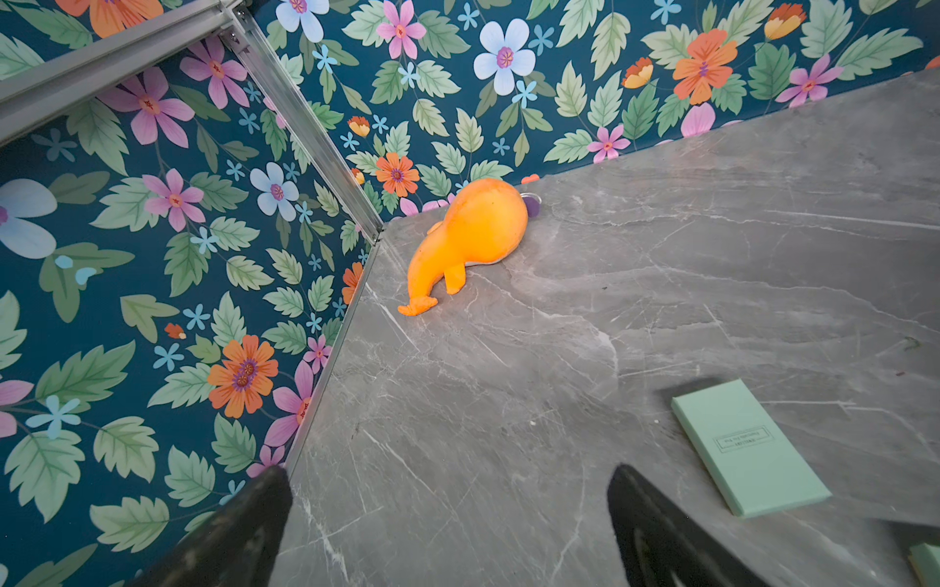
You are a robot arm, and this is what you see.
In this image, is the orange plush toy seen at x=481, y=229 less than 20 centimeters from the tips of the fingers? no
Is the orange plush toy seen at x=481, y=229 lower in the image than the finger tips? no
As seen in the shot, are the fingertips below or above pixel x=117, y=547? above
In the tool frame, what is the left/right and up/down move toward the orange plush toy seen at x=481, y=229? 3.6 centimeters to the right and 3.7 centimeters down
